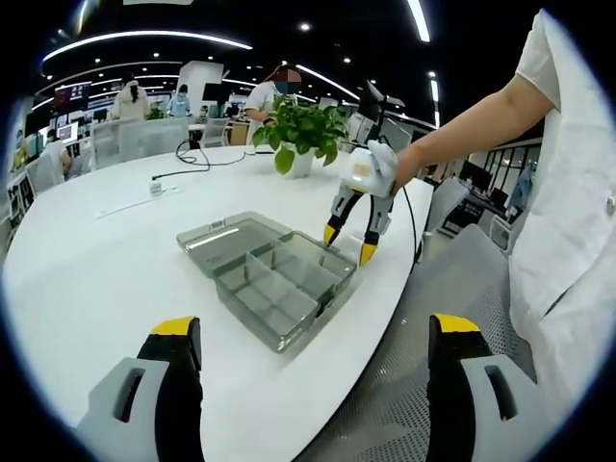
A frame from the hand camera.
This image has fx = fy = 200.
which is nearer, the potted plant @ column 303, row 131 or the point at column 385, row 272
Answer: The point at column 385, row 272.
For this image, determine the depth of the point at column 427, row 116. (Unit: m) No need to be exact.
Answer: About 4.57 m.
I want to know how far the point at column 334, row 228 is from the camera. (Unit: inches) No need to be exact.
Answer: About 14 in.
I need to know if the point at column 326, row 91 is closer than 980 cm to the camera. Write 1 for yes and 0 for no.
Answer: 1
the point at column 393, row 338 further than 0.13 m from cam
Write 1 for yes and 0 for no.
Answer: 1
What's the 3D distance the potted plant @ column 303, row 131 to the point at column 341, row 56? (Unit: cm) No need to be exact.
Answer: About 458 cm.
